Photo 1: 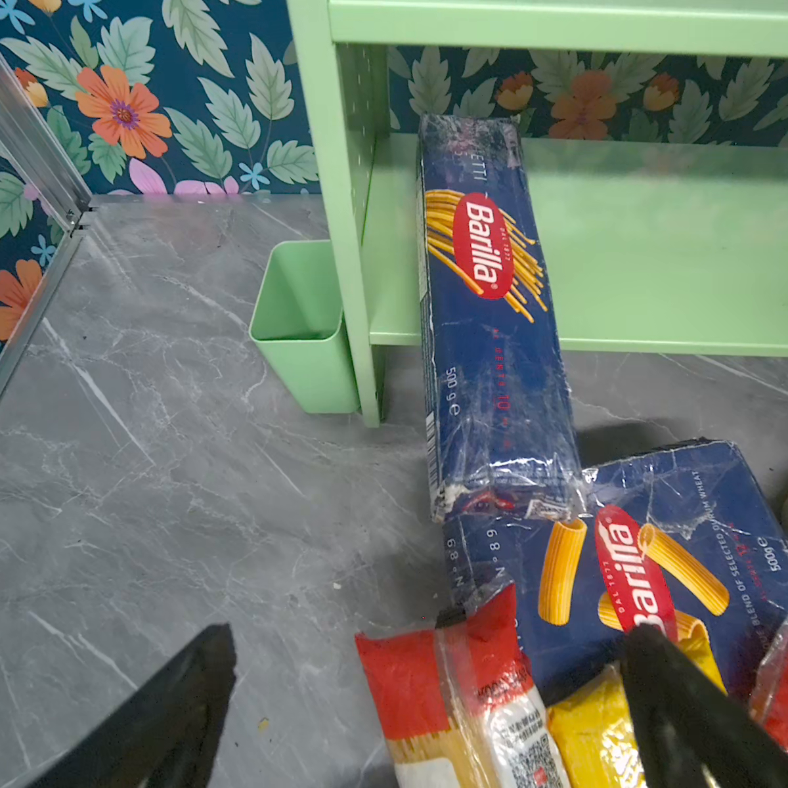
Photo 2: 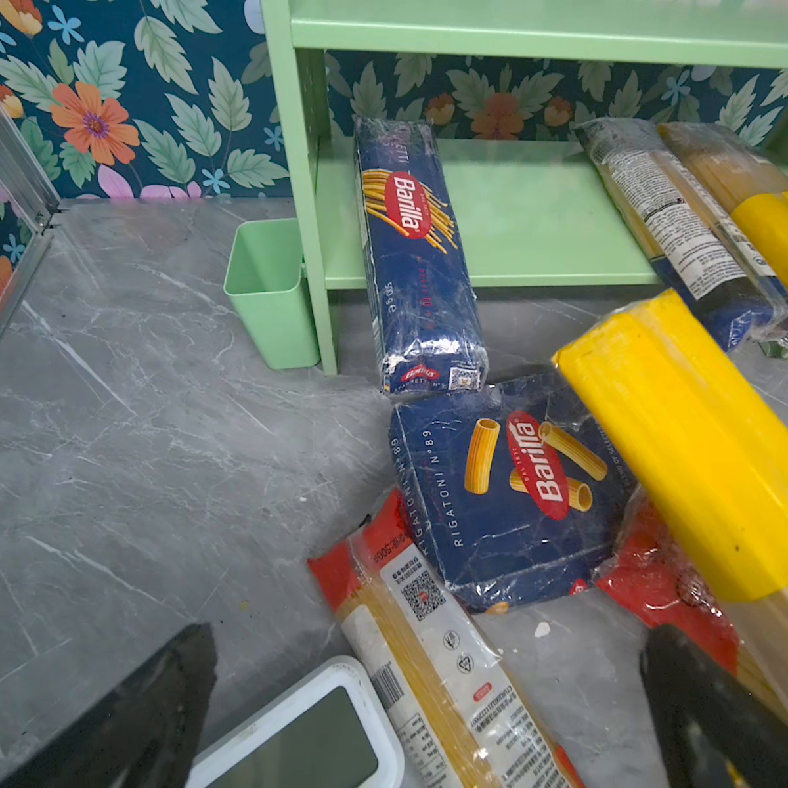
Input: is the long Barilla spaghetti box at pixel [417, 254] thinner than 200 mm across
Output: Yes
